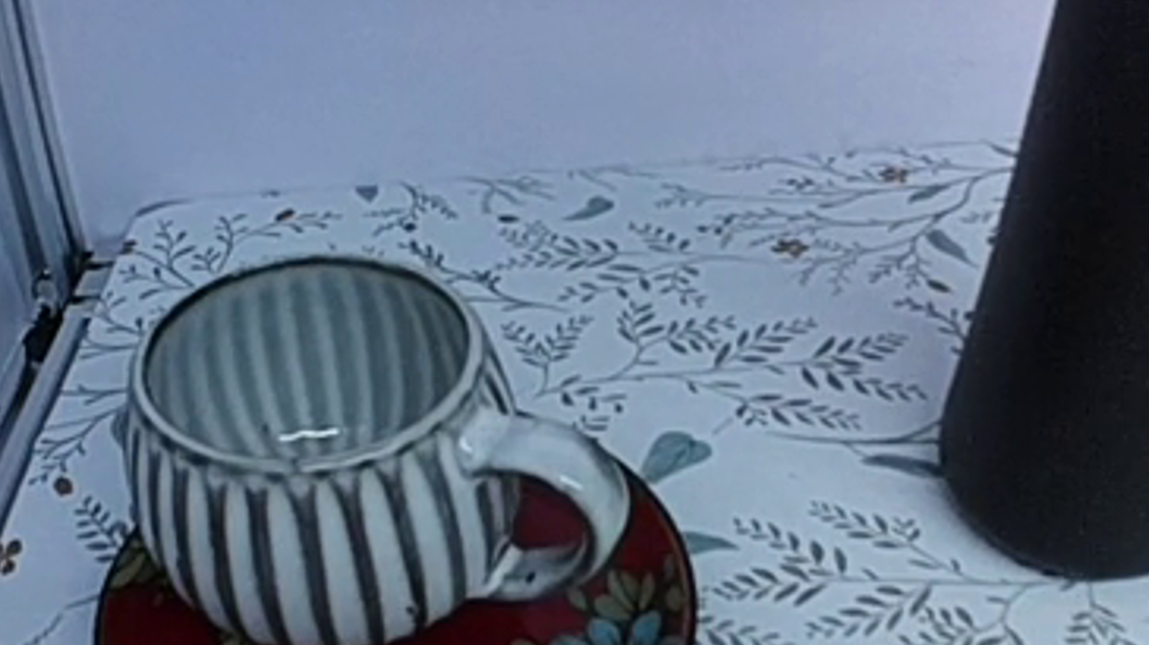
Q1. Someone directly behind the camera, looking where it looks, wants to face the striped cup at 341,486. Should they turn left or right?
A1. left

Q2. If the striped cup at 341,486 were shoved to the right across the picture, would it head toward the middle or the edge?
A2. the middle

